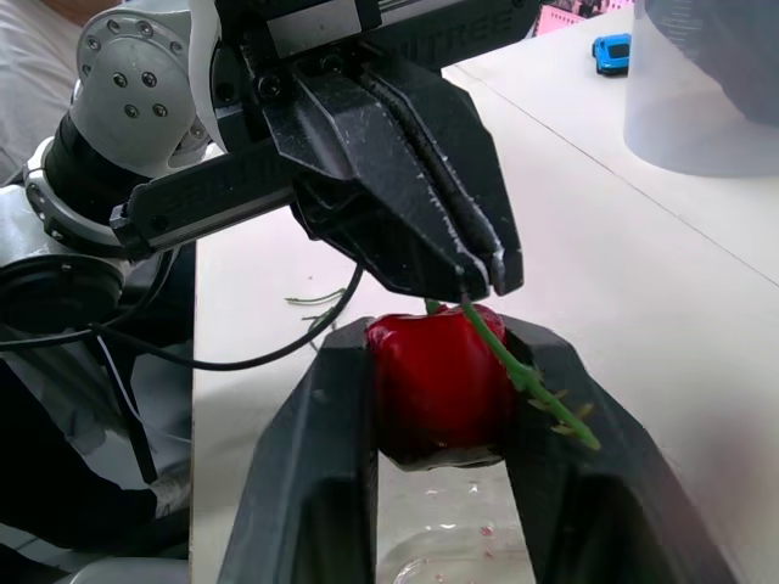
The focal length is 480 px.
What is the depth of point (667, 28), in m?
0.366
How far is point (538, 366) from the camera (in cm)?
7.1
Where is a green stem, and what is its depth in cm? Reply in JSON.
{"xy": [527, 374], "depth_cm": 6.9}
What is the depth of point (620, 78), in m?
0.544
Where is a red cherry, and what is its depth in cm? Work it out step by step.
Position in the image: (433, 389)
Edge pixels: (434, 314), (451, 455)
Apparent size = √((451 - 434)² + (455 - 314)²) = 142 px
Real size ≈ 2.2 cm
Distance from the camera = focal length · real size / apparent size = 480 · 2.2 / 142 = 7.4 cm
